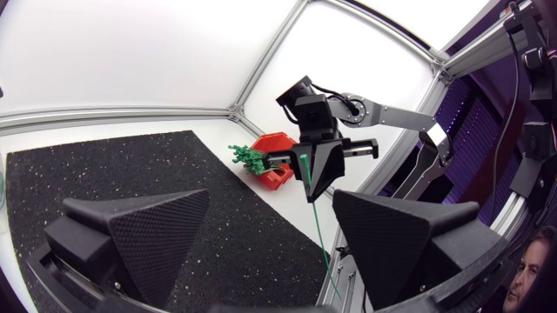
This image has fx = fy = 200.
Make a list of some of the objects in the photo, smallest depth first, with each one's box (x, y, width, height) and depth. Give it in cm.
black speckled mat: [6, 131, 320, 181], 35.0 cm
red plastic bin: [252, 132, 45, 58], 58.2 cm

